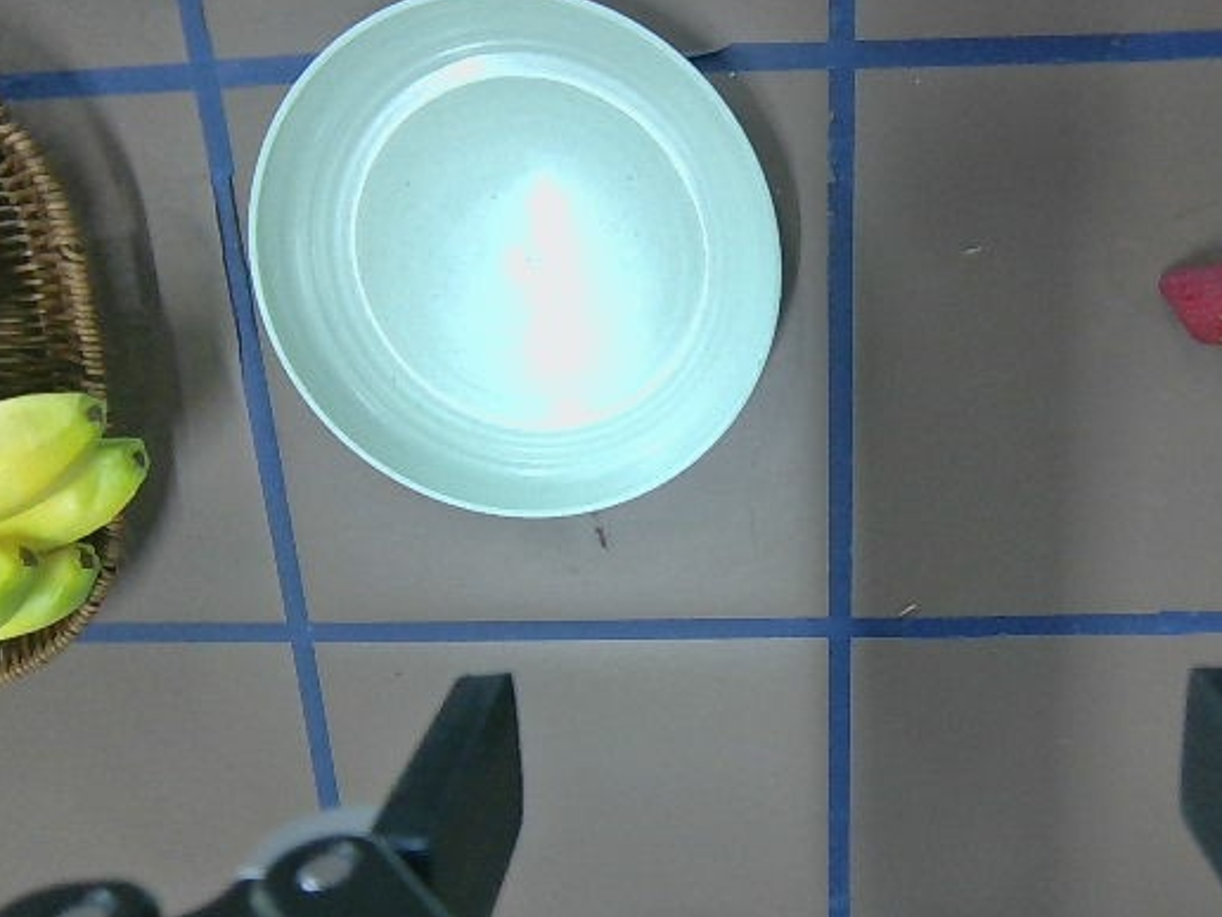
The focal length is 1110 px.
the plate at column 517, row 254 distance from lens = 42.5 cm
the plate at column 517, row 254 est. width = 19.5 cm
